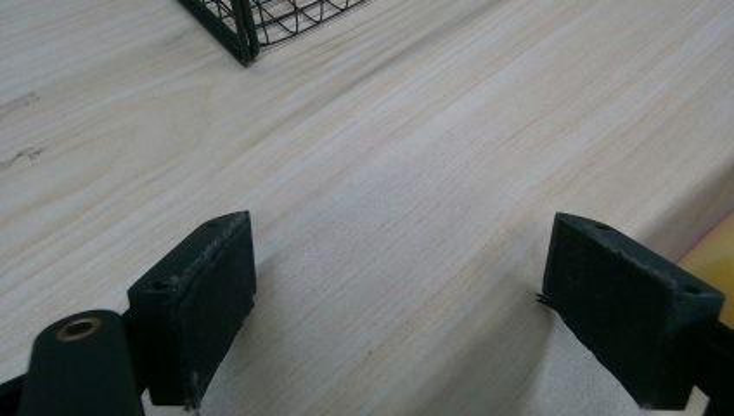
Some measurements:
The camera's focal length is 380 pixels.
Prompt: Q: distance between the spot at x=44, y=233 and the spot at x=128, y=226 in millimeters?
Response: About 25 millimetres

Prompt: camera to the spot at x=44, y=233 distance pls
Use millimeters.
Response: About 112 millimetres

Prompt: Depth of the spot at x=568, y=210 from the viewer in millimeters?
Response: About 120 millimetres

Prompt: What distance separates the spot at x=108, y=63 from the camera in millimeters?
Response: About 146 millimetres

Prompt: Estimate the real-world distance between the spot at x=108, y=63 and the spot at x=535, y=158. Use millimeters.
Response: About 166 millimetres

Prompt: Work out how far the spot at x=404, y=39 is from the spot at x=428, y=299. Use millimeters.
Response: About 109 millimetres

